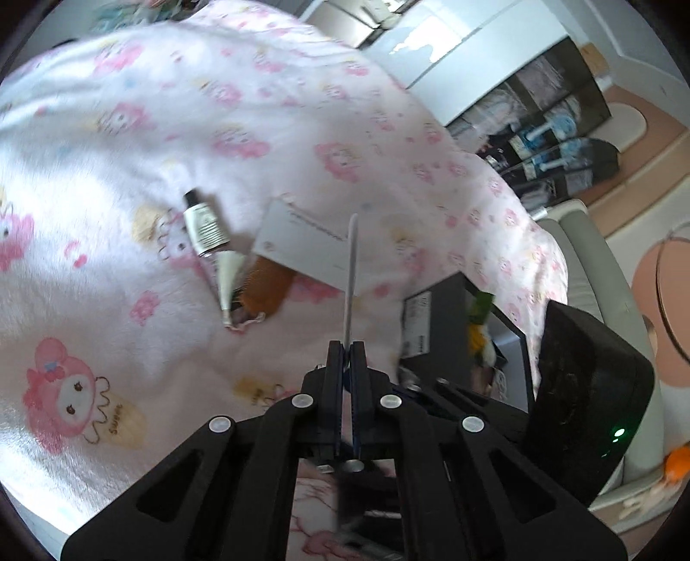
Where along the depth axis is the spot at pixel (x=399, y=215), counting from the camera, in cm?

Around 46.6cm.

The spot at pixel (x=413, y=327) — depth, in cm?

Around 37.3cm.

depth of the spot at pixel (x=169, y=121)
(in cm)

Around 24.1cm.

